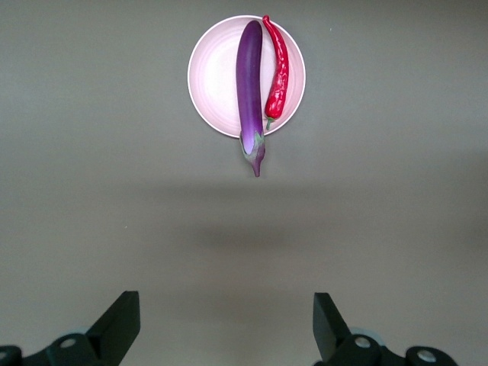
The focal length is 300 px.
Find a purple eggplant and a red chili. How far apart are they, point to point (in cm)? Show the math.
Purple eggplant: at (250, 85), depth: about 47.0 cm
Red chili: at (278, 72), depth: about 48.3 cm
Difference across the image: about 5.3 cm
Depth difference = 48.3 - 47.0 = 1.3 cm
Total distance = sqrt(difference across the image^2 + depth difference^2) = sqrt(5.3^2 + 1.3^2) = 5.5 cm
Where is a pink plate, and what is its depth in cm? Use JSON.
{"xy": [213, 85], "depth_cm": 51.2}
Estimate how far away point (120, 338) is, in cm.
12.8
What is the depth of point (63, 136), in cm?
53.6
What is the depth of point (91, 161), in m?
0.54
